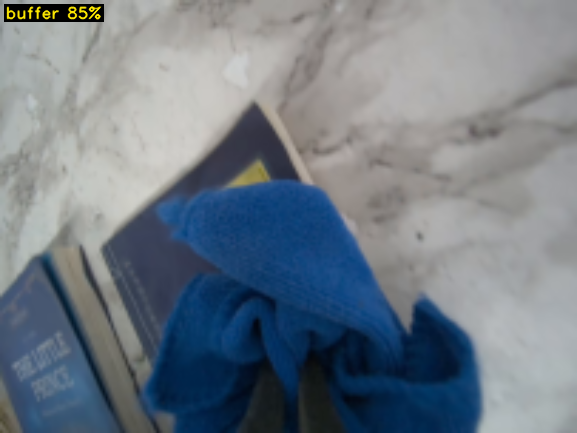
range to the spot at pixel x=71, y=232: 164mm
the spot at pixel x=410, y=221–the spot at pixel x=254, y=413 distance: 77mm
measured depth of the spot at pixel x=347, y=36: 93mm
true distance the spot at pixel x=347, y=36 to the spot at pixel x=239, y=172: 64mm
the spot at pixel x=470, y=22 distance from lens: 80mm
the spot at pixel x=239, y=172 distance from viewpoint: 98mm
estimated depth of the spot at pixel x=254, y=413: 62mm
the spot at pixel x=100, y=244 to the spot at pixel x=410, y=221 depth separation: 62mm
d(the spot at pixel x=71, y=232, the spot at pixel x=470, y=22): 236mm
